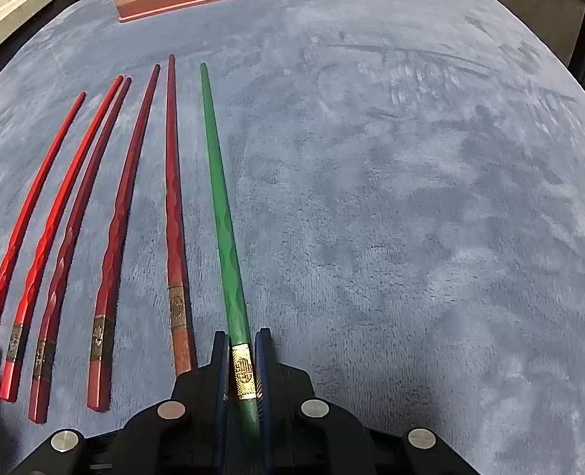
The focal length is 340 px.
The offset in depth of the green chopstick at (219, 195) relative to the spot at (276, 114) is -1.2 in.
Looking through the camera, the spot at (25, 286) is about 5.3 in away.
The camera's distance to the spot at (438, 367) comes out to 4.5 in.
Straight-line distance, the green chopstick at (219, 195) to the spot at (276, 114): 2.5 in.
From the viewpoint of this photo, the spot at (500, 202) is 5.9 in away.
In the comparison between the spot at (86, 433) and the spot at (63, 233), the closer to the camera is the spot at (86, 433).
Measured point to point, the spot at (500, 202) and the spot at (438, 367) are 3.5 in apart.
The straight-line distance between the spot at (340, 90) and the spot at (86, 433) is 8.8 in.
